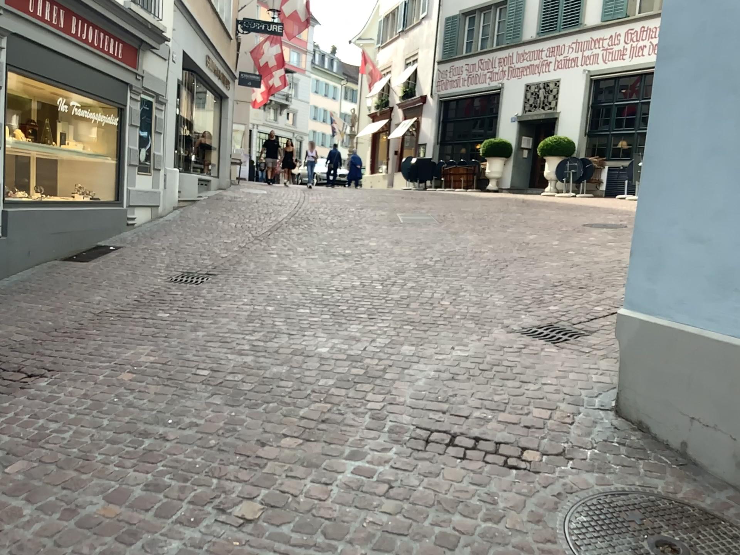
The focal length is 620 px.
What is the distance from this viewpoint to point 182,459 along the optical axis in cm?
268

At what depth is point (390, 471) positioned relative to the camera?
2.58 metres

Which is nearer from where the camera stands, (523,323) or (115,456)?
(115,456)

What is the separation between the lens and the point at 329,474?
2.56 meters

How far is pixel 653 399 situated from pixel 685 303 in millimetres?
480

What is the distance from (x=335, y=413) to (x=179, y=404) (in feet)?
2.77

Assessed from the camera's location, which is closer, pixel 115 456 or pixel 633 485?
pixel 633 485

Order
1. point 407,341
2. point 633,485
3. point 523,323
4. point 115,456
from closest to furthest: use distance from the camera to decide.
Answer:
point 633,485 < point 115,456 < point 407,341 < point 523,323

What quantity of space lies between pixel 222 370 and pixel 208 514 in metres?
1.55

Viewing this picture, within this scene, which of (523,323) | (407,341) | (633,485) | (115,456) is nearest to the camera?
(633,485)

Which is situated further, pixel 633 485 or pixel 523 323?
pixel 523 323

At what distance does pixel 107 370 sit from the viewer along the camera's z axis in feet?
12.5

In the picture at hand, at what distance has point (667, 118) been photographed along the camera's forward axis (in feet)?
9.61

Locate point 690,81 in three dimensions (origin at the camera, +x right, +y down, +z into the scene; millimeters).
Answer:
(1499, -903, 2824)

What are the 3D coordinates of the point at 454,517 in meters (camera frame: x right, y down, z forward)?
(0.33, 0.89, 2.28)

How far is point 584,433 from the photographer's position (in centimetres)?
295

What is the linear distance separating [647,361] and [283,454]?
70.4 inches

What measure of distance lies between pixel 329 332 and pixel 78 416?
74.1 inches

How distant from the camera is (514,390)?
346 cm

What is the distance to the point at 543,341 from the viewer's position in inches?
173

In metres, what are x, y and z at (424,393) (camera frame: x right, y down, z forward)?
(0.34, 0.64, 3.39)

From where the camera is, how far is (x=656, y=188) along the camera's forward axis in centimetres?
299

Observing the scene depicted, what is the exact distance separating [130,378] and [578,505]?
257 cm
